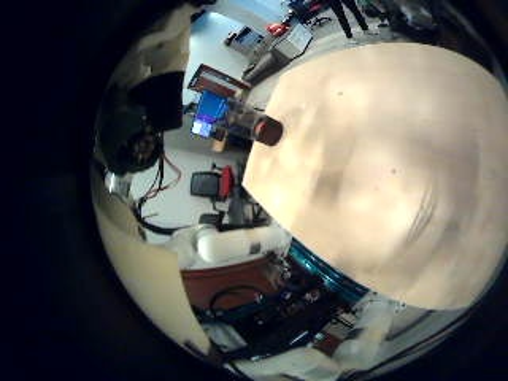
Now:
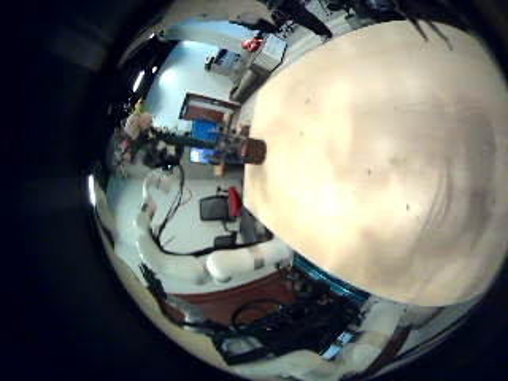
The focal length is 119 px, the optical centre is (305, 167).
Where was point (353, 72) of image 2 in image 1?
[390, 79]
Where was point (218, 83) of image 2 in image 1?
[234, 60]
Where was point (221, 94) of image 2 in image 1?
[235, 72]
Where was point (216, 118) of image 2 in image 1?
[225, 94]
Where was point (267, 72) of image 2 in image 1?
[287, 59]
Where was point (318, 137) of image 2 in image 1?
[346, 130]
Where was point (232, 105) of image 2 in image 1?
[243, 85]
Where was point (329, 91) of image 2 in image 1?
[364, 90]
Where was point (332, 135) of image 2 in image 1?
[361, 131]
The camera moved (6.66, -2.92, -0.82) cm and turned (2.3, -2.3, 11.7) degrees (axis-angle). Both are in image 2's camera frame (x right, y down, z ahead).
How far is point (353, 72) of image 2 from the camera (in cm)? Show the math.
In image 1: (390, 79)
Lens distortion: too large to triangulate
Estimated depth ≈ 24.3 cm
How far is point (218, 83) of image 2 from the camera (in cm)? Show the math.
In image 1: (234, 60)
Lens distortion: too large to triangulate
Estimated depth ≈ 287.1 cm
